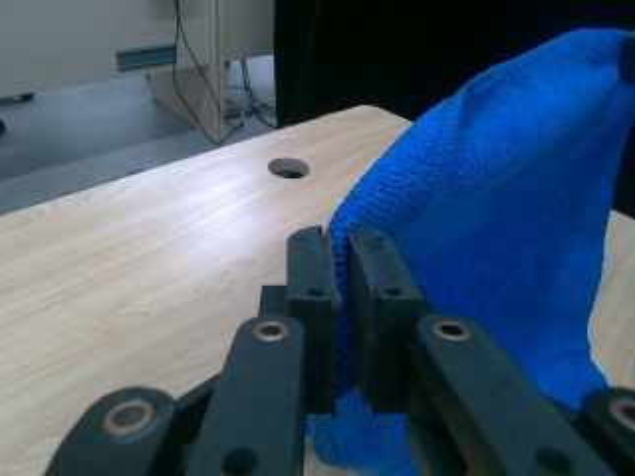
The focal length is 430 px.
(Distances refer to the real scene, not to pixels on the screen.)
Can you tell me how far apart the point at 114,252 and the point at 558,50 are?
34.5 cm

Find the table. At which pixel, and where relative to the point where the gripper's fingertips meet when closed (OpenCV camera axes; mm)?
(70, 288), offset (-195, 32, 208)

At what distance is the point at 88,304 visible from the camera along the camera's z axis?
1.023 feet

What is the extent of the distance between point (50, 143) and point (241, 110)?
0.801 metres

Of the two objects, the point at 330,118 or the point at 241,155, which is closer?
the point at 241,155

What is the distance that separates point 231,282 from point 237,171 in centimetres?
18.0

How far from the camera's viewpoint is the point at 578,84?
22.4cm

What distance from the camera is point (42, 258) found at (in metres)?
0.343

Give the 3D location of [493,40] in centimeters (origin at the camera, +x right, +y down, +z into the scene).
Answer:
(44.4, -50.2, 111.5)

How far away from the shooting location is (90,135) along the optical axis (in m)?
1.658

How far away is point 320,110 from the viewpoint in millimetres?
1611

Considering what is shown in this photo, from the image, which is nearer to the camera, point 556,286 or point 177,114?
point 556,286

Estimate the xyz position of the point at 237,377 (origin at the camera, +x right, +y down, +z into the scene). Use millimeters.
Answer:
(-11, 20, 60)

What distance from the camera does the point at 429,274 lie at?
0.192 m

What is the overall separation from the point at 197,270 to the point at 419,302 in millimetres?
301

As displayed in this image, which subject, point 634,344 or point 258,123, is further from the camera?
point 258,123

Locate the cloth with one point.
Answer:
[507,217]

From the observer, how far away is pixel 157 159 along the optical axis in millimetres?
1585

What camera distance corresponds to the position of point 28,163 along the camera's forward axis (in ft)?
4.764
